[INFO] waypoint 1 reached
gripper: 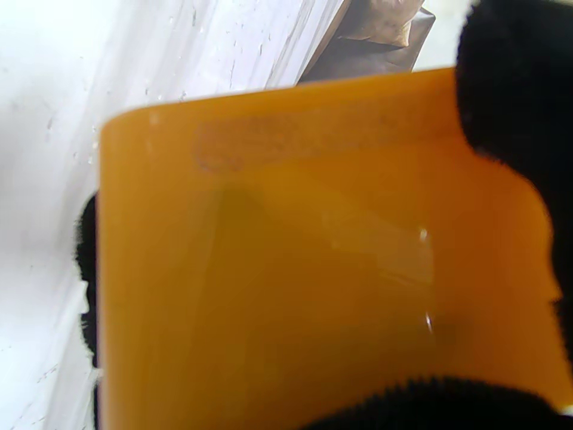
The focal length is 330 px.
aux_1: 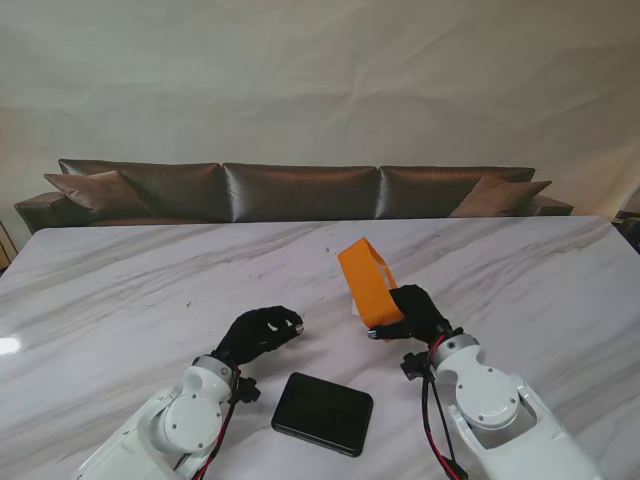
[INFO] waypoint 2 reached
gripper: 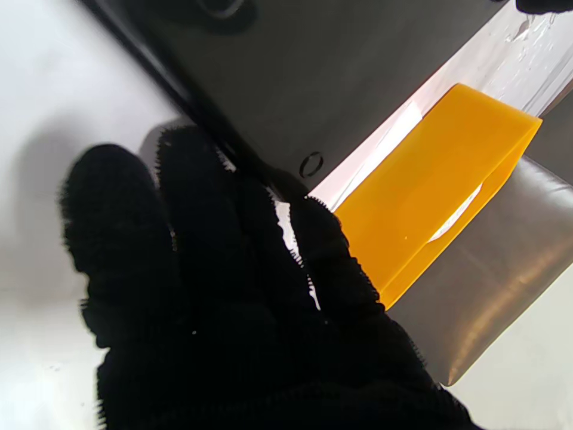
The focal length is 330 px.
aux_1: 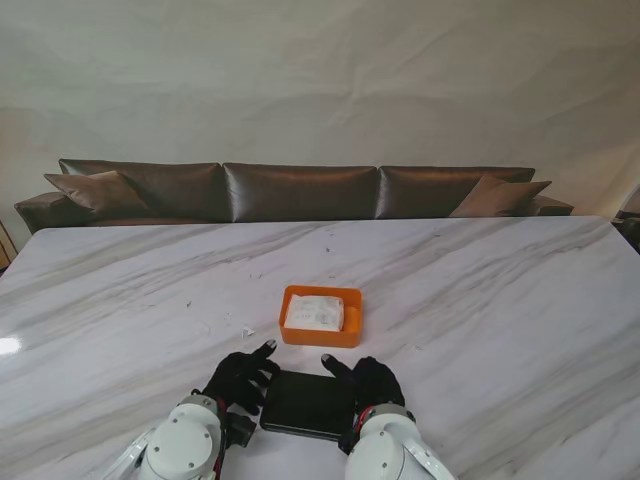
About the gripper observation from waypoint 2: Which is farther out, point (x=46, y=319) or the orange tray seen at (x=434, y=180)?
orange tray seen at (x=434, y=180)
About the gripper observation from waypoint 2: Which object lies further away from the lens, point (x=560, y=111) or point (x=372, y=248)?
point (x=560, y=111)
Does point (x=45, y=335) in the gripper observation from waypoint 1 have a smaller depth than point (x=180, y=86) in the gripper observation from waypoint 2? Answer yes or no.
no
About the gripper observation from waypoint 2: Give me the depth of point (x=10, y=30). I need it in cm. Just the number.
7
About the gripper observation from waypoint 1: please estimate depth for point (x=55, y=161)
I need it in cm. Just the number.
19
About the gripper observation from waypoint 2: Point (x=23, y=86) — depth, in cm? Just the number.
8
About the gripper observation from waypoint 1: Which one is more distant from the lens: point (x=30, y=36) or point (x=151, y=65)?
point (x=151, y=65)
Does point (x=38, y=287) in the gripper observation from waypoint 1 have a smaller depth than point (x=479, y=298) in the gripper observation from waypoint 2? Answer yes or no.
yes
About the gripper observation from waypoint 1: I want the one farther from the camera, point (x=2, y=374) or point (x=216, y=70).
point (x=216, y=70)
